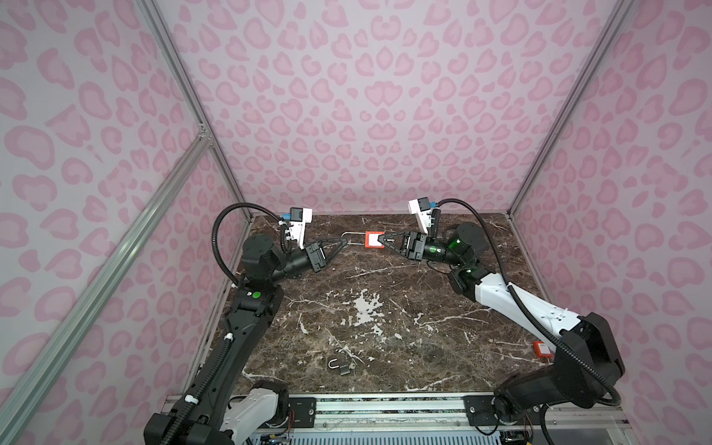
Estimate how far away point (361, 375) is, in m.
0.81
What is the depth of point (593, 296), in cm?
84.7
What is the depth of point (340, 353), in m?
0.85
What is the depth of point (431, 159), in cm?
107.2
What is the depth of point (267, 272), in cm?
55.0
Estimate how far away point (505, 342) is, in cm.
87.2
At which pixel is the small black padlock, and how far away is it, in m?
(344, 369), 0.810 m
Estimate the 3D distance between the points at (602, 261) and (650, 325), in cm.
20.0
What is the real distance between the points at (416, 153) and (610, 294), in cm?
74.6
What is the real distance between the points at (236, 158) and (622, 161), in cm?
122.6
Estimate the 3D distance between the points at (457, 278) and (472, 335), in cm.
37.7
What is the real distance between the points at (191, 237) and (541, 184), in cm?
128.3
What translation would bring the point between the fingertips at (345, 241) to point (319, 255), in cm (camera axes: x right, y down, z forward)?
-5.4, 3.1, -4.3
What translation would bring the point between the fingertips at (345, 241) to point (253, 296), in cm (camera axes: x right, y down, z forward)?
-16.9, 10.6, -12.0
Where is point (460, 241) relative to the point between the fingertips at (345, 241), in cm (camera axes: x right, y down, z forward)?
24.3, -0.1, -8.5
